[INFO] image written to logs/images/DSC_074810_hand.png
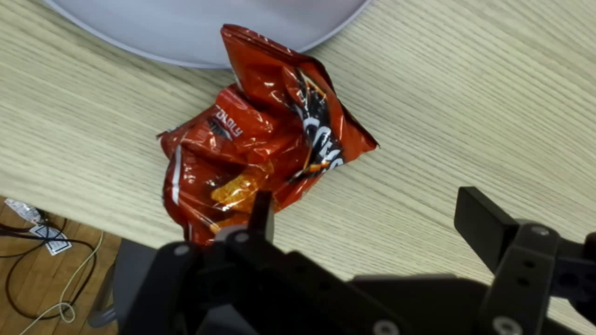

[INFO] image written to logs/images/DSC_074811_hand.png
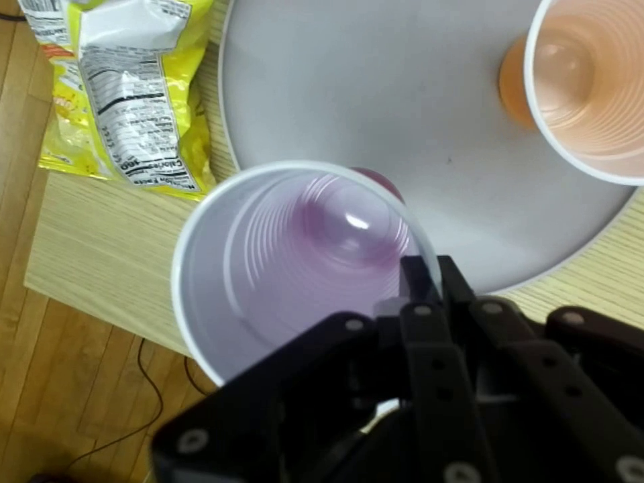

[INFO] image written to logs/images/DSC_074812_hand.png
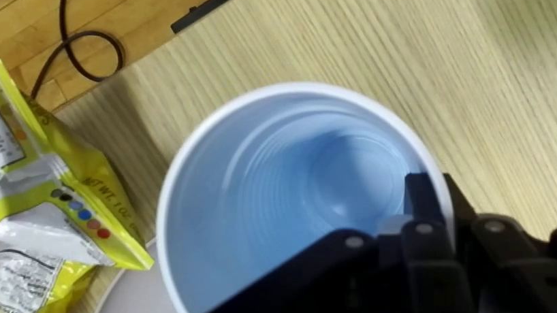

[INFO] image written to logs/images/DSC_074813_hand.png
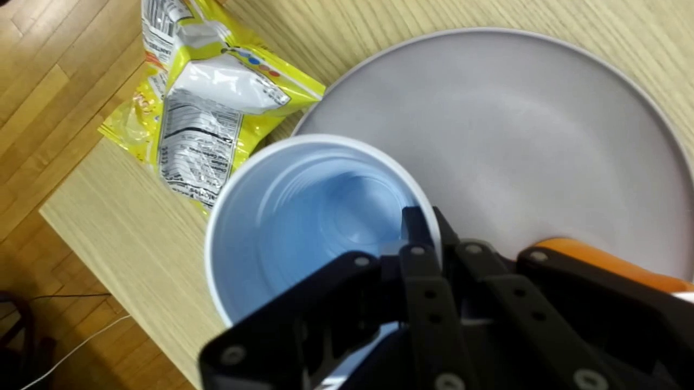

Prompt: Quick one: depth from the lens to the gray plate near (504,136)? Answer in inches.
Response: 9.9 inches

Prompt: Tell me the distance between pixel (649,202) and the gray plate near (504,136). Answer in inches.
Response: 3.8 inches

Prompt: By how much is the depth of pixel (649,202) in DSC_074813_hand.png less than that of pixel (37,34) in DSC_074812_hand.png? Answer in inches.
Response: 35.1 inches

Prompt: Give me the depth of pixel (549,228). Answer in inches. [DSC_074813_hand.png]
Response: 10.1 inches

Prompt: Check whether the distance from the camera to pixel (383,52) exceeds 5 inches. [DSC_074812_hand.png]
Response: yes

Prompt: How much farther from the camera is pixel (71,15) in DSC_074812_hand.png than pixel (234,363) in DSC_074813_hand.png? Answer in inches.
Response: 40.3 inches

